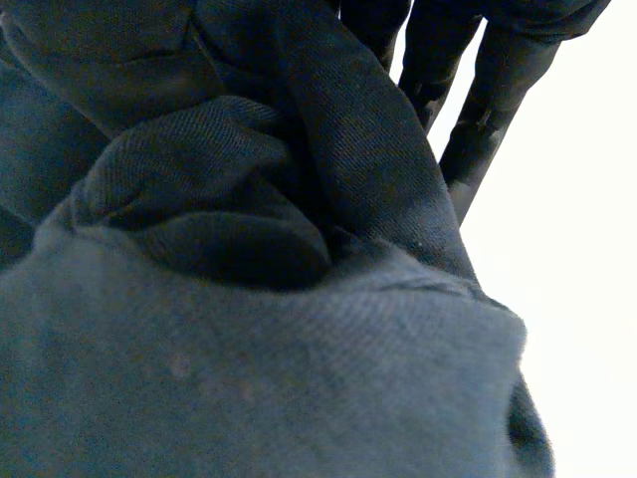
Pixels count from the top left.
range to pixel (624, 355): 19 in
